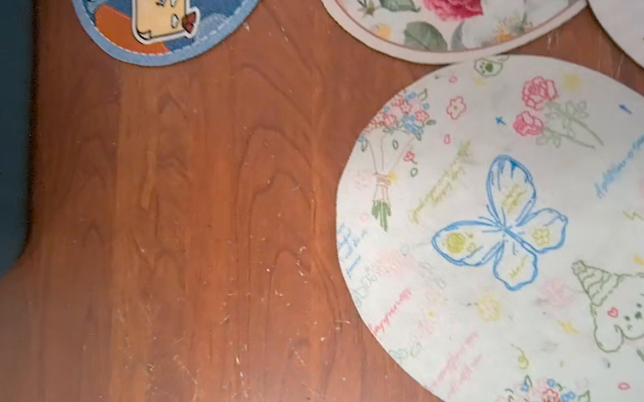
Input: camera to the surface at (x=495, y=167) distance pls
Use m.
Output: About 0.227 m from the camera.
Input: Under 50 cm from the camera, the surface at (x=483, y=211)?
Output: Yes.
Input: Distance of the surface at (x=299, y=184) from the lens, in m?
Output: It's about 0.255 m away.
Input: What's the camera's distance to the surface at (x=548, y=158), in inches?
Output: About 8.7 in.
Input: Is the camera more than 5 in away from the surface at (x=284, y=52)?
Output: Yes.
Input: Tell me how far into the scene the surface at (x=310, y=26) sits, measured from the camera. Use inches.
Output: The camera is 10.3 in from the surface at (x=310, y=26).
